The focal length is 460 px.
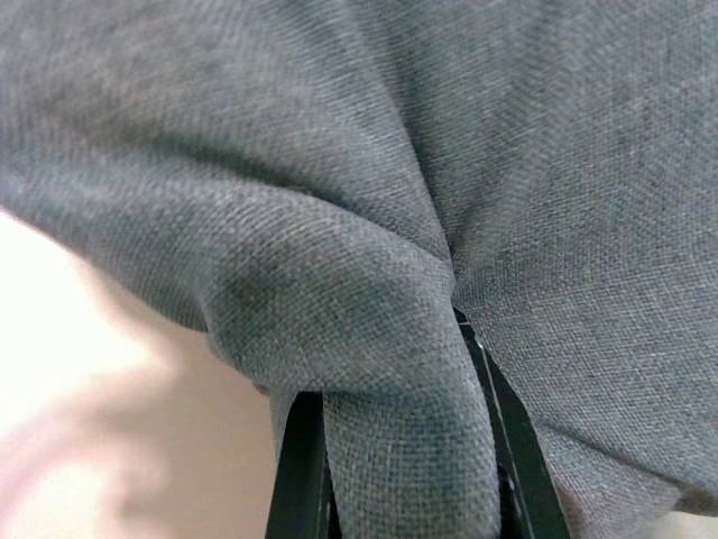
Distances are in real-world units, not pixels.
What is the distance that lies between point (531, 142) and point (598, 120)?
10mm

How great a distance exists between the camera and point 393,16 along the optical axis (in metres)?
0.070

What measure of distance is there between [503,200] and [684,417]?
0.054 metres

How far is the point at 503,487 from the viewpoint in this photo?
6.1 centimetres

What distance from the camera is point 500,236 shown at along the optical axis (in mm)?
85

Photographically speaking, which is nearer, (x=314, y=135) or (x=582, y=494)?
(x=314, y=135)

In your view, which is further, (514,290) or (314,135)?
(514,290)

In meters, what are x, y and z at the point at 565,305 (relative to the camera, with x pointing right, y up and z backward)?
(0.039, -0.007, -0.087)

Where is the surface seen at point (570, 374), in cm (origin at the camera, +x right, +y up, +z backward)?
(4.0, -2.0, -8.9)

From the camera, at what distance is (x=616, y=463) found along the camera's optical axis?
3.55 inches

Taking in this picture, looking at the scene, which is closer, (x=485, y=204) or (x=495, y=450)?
(x=495, y=450)

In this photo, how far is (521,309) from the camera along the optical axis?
0.091 m

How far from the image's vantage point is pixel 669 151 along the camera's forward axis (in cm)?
7.2

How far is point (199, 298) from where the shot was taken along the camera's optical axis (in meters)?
0.066

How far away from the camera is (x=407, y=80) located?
75mm

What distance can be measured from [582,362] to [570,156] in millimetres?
39

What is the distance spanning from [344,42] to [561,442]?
0.272 feet

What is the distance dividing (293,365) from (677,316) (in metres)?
0.069

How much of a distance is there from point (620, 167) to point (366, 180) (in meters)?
0.042

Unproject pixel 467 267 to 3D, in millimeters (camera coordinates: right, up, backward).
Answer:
(20, 0, -89)

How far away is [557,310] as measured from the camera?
8.8cm
